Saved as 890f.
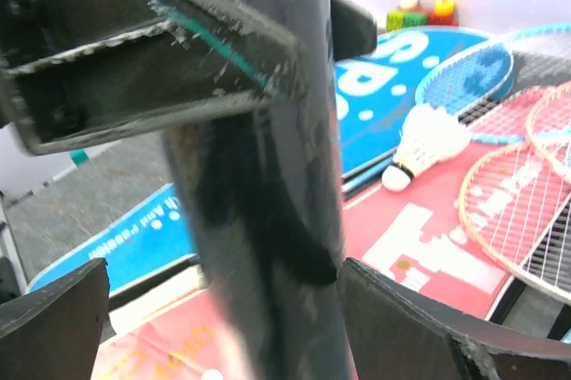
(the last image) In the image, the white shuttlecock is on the right.
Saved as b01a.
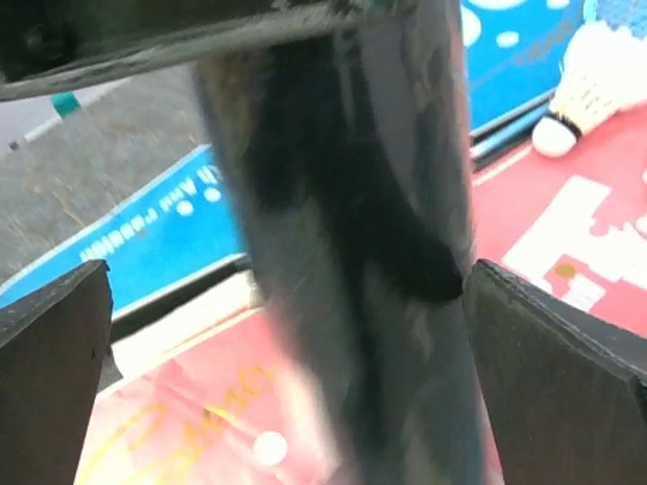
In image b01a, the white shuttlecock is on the right.
